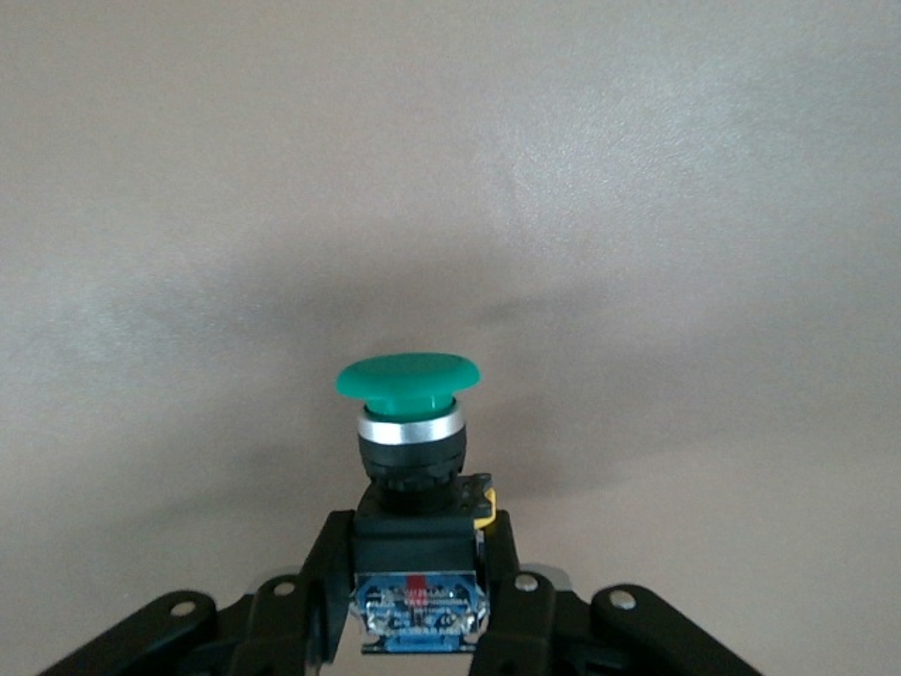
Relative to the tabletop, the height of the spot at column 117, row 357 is 0mm.
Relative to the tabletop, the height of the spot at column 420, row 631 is 78mm.
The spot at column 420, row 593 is 77mm above the tabletop.
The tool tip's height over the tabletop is 51mm.
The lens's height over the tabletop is 198mm.
